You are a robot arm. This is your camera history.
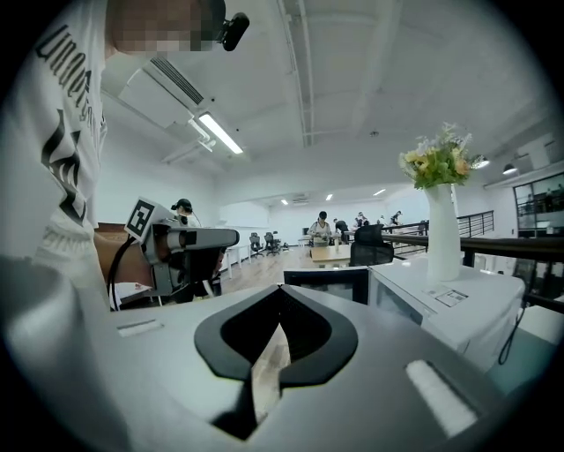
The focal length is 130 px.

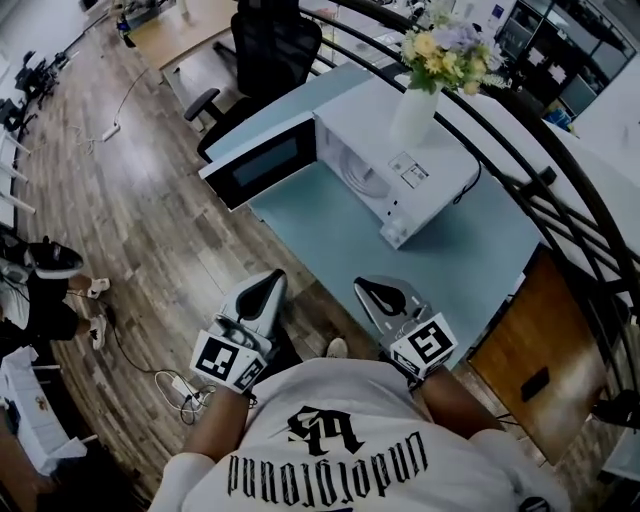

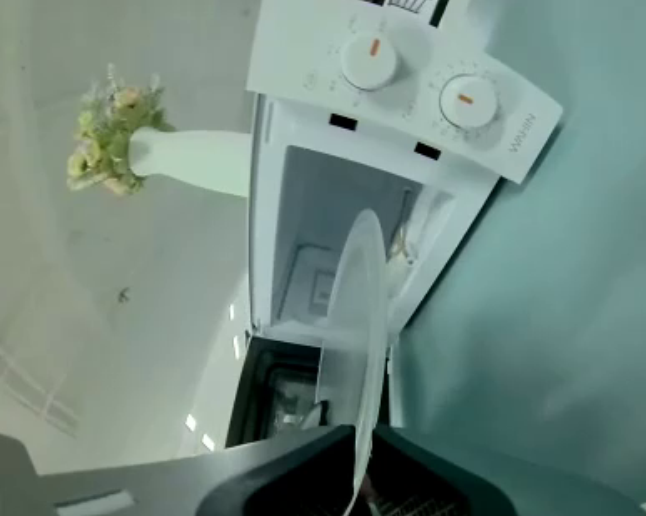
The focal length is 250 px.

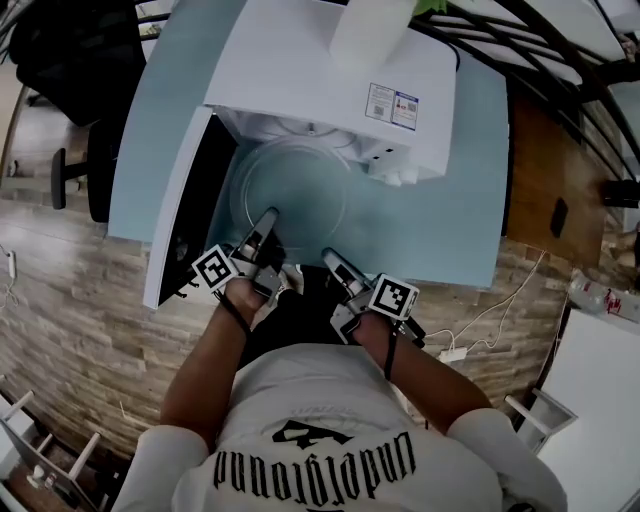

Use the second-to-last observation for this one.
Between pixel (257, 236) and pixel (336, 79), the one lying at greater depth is pixel (257, 236).
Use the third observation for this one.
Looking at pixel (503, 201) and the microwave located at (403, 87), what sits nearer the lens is the microwave located at (403, 87).
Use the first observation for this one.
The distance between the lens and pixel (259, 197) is 3.7 m.
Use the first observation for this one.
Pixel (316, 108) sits 2.2 m from the camera.
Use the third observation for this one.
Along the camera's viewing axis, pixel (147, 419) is 2.4 m out.
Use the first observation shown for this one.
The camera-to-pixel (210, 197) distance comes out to 3.7 m.
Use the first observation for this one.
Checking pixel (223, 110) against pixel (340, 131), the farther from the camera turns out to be pixel (340, 131).
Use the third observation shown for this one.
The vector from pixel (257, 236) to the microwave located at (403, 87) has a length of 0.2 m.
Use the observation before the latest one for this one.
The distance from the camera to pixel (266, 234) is 0.3 m.
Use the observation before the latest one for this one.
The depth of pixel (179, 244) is 4.1 m.
